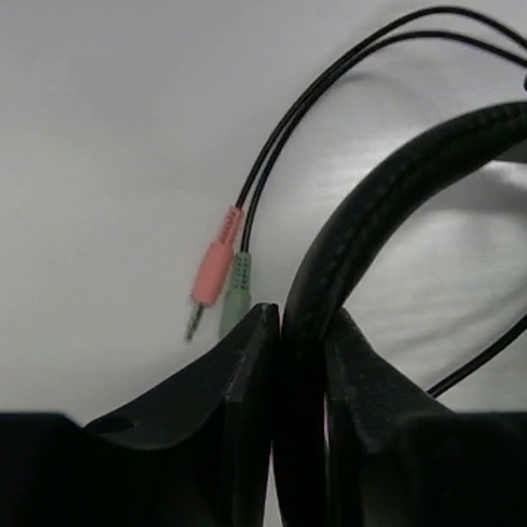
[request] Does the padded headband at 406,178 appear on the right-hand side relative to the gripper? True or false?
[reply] true
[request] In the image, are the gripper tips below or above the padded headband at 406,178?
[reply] In the image, the gripper tips are below the padded headband at 406,178.
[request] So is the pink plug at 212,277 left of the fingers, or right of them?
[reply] Relative to my fingers, the pink plug at 212,277 is on my left.
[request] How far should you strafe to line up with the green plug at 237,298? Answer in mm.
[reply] The arm's lateral step to align the jaws with the green plug at 237,298 is 22 mm to the left.
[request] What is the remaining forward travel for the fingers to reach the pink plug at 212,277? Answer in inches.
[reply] Depth-wise, along the approach, the pink plug at 212,277 lies in front of the fingers by 1.4 in.
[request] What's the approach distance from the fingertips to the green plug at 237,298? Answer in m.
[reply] The remaining forward travel before the fingers are even with the green plug at 237,298 is 0.030 m.
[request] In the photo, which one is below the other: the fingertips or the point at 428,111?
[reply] The fingertips appear below the point at 428,111 in the photo.
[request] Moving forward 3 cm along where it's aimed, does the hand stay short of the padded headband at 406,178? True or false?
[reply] false
